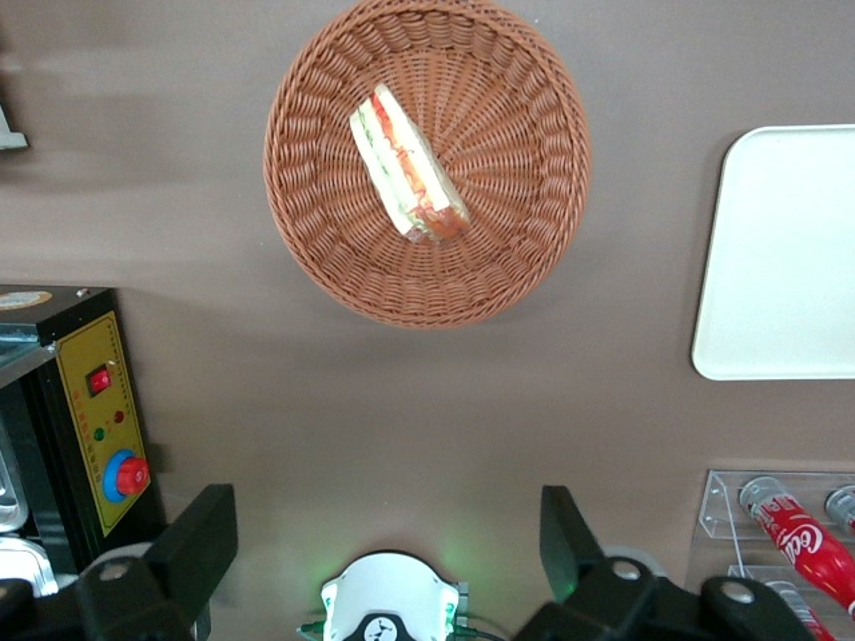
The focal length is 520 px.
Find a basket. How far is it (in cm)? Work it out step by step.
Position in the image: (509, 269)
Endpoints: (263, 164), (589, 164)
Size in pixels = 589 - 263 = 326 px
Real size ~ 29.1 cm
Depth = focal length * real size / size in pixels = 520 * 29.1 / 326 = 46.4 cm
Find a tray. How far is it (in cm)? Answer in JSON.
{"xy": [787, 254], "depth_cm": 53.1}
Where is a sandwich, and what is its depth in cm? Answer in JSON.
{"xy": [408, 167], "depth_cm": 42.0}
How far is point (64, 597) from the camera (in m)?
0.102
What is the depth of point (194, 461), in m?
0.655
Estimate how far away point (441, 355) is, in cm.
59.0
